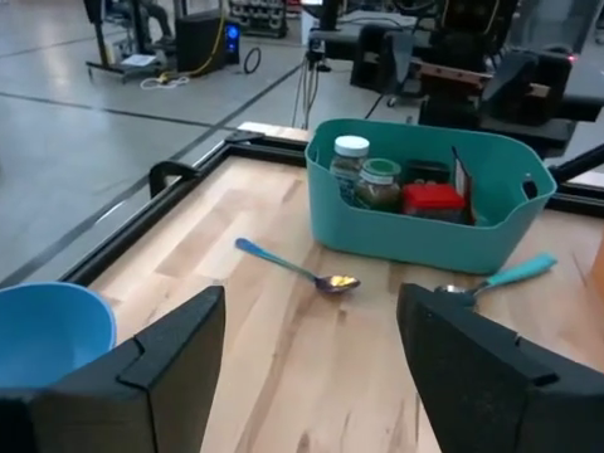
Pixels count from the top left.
### From the viewpoint of this shot, is the point at (13, 254) under 0.84 metres away? Return JSON.
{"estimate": false}

### Please tell me whether the point at (55, 161) or the point at (598, 414) is farther from the camera. Return JSON.
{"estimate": "point at (55, 161)"}

### Camera-to-point at (77, 186) range, in m? Return JSON.
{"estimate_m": 2.53}

### What's the z-distance of the point at (3, 374) from the camera, in m? Return JSON.
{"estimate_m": 0.32}

### What depth would a depth sensor at the camera report for the point at (166, 61), in m? Return JSON.
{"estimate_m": 4.77}

